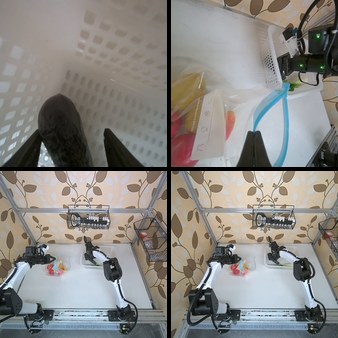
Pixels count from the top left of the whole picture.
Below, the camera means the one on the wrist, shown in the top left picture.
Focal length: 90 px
Question: depth from camera for the eggplant located at x=60, y=123
Give it in mm. Return JSON.
Answer: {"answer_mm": 80}

Question: What's the z-distance of point x=131, y=91 from the camera (mm)? Return JSON.
Answer: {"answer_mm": 124}

Question: Could you tell me how far apart point x=95, y=148 and the eggplant located at x=60, y=123 really are (mm)? Return JSON.
Answer: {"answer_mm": 69}

Question: From point x=131, y=91, how far is point x=47, y=157 (mm)? Return JSON.
Answer: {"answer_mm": 129}

